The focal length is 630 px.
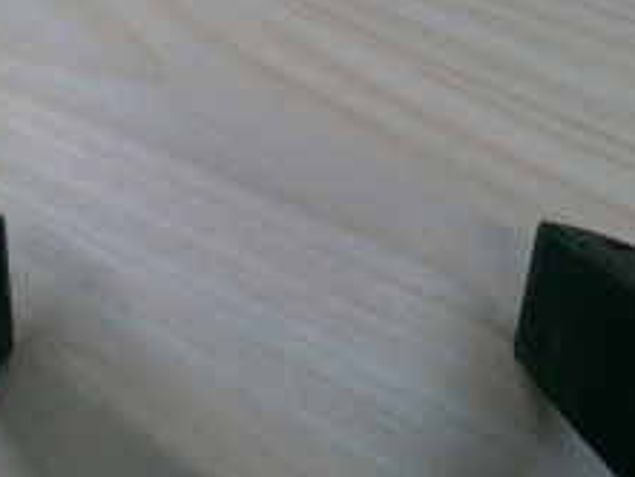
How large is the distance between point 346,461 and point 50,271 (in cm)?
5.7

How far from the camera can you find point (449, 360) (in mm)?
108

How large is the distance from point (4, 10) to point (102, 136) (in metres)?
0.042

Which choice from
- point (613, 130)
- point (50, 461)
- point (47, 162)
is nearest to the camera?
point (50, 461)

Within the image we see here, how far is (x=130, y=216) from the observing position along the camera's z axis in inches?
4.29

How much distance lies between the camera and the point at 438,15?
0.142 m

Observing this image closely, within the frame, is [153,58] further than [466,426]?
Yes

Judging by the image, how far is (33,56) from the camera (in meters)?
0.121

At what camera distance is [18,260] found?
0.335ft

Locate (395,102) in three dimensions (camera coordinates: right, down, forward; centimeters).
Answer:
(1.5, -2.8, 12.9)

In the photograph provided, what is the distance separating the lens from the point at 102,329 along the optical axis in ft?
0.327

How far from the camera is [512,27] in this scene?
5.64 inches

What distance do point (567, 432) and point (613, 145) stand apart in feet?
0.190

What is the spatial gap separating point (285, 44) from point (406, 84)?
26 mm

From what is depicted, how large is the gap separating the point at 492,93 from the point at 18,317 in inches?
4.00

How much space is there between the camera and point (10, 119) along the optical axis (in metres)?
0.114

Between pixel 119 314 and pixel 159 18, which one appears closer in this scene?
pixel 119 314

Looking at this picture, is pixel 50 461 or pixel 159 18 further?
pixel 159 18

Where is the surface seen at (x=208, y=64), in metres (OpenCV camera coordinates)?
(-0.023, -0.036, 0.127)

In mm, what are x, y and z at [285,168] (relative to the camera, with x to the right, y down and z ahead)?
(-6, -13, 119)

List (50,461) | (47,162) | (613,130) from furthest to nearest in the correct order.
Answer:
1. (613,130)
2. (47,162)
3. (50,461)

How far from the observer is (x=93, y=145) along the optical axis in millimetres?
114

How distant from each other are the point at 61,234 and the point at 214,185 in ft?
0.096
